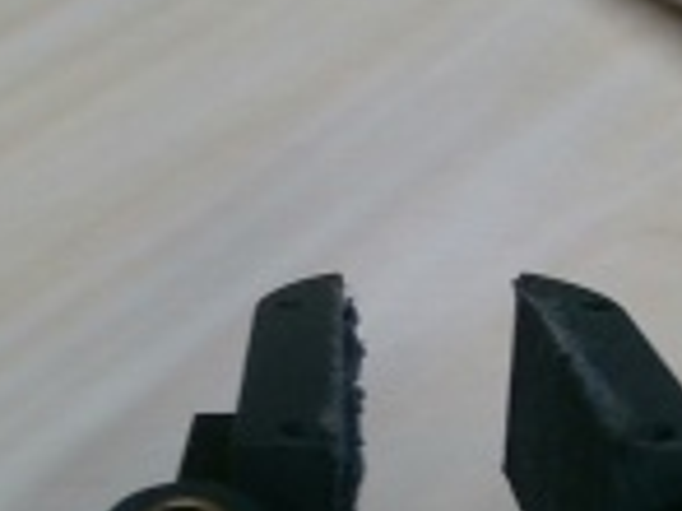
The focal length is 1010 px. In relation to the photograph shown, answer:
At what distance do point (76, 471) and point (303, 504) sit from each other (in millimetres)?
84

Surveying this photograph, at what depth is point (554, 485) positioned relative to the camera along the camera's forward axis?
0.295 feet

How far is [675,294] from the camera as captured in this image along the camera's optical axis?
0.562 feet

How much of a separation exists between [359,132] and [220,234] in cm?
3.3

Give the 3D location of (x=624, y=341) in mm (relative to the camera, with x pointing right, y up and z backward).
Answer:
(25, -8, -90)

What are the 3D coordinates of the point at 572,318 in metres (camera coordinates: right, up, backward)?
(0.022, -0.006, -0.095)

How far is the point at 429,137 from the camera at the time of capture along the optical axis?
0.187 meters

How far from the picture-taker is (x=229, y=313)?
166 mm

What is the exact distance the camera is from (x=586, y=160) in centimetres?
18.5

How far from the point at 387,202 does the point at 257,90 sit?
0.112 ft

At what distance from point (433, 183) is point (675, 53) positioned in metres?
0.059

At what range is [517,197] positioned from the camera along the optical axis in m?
0.181

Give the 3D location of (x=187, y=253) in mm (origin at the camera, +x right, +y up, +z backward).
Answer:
(-26, 0, -171)

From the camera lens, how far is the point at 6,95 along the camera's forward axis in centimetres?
18.8

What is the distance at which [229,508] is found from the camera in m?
0.073

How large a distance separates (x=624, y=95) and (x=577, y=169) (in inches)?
0.83

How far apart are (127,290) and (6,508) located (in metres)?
0.040

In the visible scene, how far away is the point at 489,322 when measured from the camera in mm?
167
